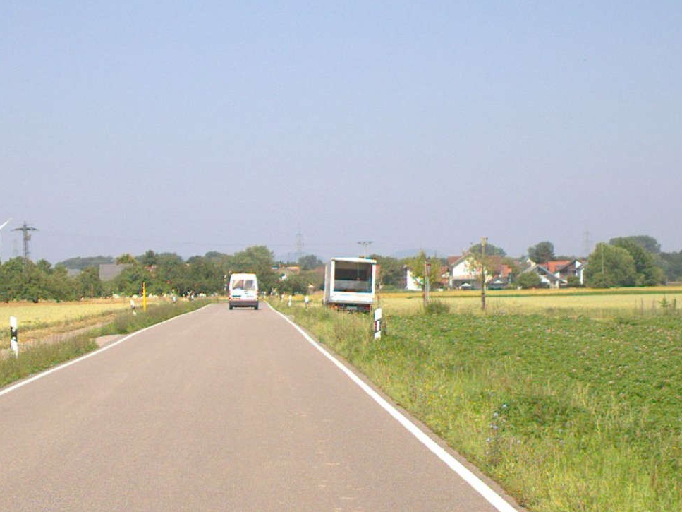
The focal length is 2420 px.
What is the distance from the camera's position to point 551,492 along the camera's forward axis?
1708 cm

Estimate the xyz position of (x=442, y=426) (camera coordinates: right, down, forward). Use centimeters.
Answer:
(107, 179, 2550)

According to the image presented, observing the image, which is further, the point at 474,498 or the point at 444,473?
the point at 444,473

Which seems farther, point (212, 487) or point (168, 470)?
point (168, 470)

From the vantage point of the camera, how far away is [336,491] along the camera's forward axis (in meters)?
17.6

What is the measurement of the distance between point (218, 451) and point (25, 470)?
2.00m

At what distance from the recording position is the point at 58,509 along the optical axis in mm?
16287

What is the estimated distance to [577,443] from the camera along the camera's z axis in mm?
19605

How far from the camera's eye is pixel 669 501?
14.5 m

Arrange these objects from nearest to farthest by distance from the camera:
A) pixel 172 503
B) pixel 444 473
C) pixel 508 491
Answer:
pixel 172 503, pixel 508 491, pixel 444 473

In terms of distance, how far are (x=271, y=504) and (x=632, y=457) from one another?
280cm

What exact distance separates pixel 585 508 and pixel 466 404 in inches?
450

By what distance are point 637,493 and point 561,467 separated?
7.77 feet

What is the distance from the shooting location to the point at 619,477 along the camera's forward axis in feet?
56.5

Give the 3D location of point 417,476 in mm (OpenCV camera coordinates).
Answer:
(599, 1725, 19071)

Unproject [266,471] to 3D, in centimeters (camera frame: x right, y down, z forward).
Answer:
(-61, 174, 1958)

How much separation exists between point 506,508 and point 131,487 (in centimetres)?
316

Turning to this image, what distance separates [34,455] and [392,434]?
13.1 feet

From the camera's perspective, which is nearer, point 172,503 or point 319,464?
point 172,503

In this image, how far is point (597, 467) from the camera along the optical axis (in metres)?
18.4

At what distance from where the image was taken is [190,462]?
20240mm

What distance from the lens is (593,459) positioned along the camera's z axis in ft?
60.3

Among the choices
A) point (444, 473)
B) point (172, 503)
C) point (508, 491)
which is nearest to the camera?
point (172, 503)
